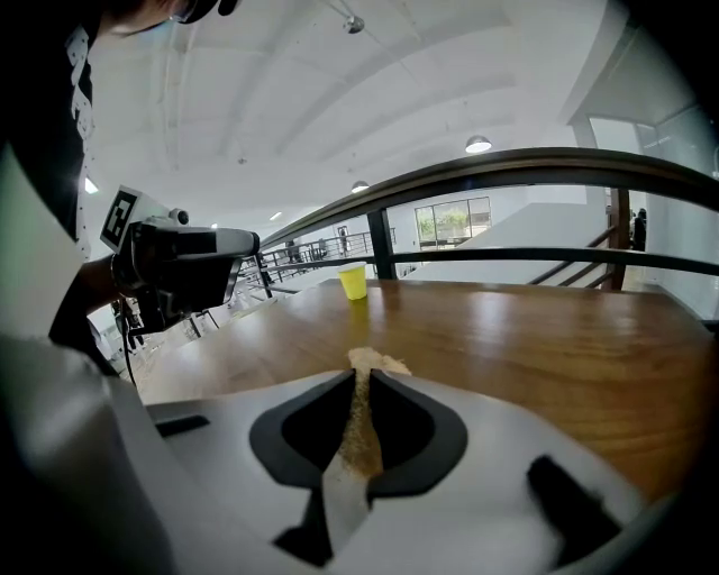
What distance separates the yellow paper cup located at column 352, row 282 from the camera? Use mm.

Its depth is about 377mm.

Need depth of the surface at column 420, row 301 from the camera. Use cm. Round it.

Close to 31cm.

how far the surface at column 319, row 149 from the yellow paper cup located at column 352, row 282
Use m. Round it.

The distance is about 4.51m.

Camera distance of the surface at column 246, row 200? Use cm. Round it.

Roughly 342cm.

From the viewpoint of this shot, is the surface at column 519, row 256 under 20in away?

yep

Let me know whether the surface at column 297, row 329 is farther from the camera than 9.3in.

yep

